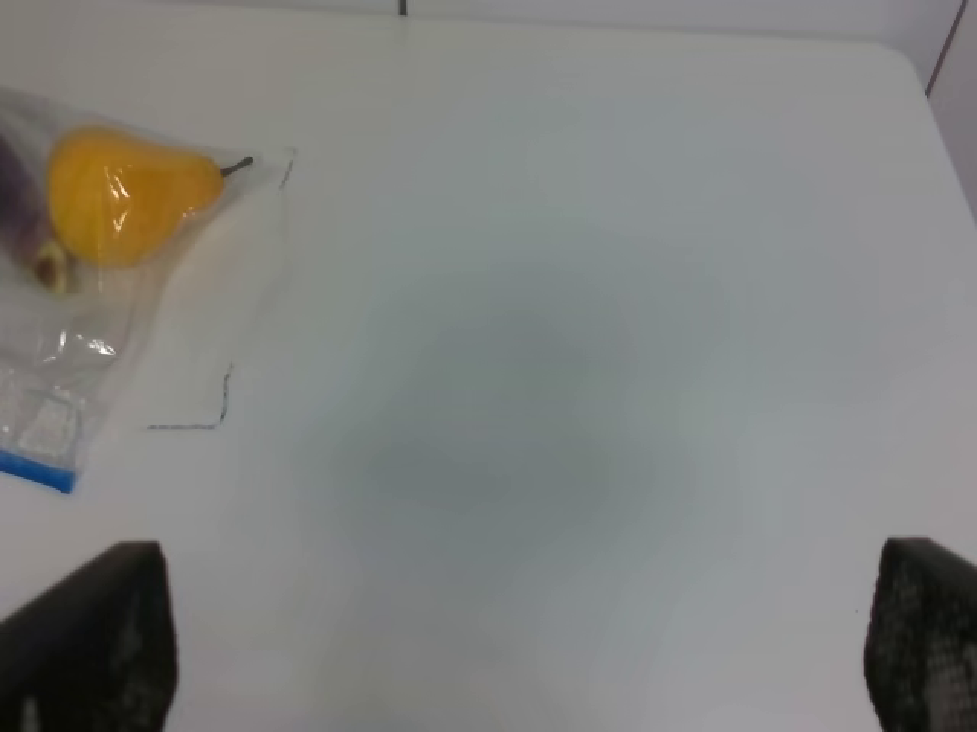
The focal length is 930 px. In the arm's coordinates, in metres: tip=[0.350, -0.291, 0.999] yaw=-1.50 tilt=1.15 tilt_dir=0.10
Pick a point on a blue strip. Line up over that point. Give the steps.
Blue strip: at (58, 479)
Where the gripper would land: below the image
Error right in the image ≈ -0.211 m
Error up in the image ≈ 0.208 m
Image right, in the arm's axes = (cos(yaw), sin(yaw)) = (cos(-1.50), sin(-1.50)) = (0.071, -0.997)
Image up, in the arm's axes = (-sin(yaw), cos(yaw)) = (0.997, 0.071)
Move = error right * image right + error up * image up = -0.211 * (0.071, -0.997) + 0.208 * (0.997, 0.071) = (0.192, 0.225) m
Goal = tip + move = (0.350, -0.291) + (0.192, 0.225) = (0.542, -0.066) m
Length of the move = sqrt(0.192^2 + 0.225^2) = 0.296 m
Lined up before moving (within 0.02 m)? 0.296 >= 0.02, so no
